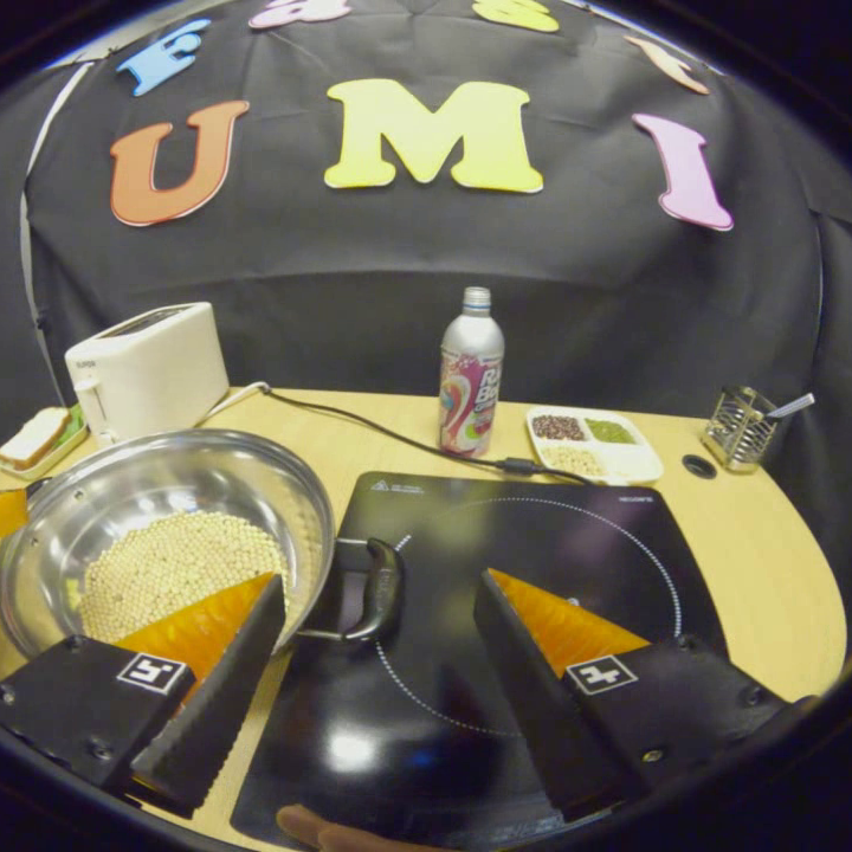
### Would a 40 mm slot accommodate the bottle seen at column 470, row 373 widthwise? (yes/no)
no

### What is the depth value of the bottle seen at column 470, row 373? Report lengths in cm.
Maybe 37 cm.

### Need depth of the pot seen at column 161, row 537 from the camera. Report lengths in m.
0.29 m or so.

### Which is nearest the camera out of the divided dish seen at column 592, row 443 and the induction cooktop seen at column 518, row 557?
The induction cooktop, it seems.

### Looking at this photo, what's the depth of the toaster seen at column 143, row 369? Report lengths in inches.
About 15 in from the camera.

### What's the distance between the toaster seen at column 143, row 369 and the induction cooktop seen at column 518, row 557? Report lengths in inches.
17 in or so.

